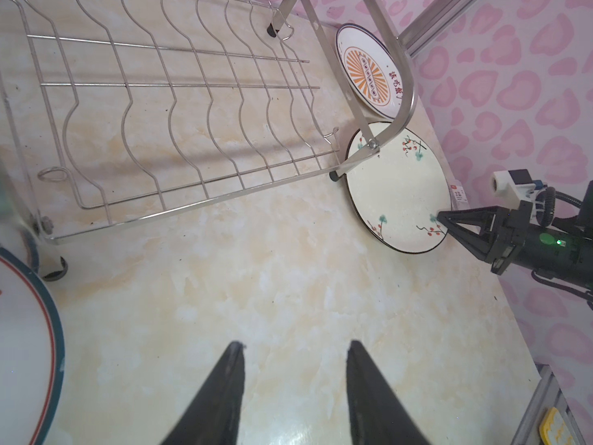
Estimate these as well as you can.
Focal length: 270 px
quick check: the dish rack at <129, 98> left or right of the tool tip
Left for the dish rack at <129, 98>.
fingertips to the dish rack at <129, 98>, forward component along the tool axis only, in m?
Approx. 0.215 m.
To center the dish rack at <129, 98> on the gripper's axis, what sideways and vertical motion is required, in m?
You'd move 0.154 m left and 0.053 m up.
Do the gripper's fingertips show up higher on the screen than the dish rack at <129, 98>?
No.
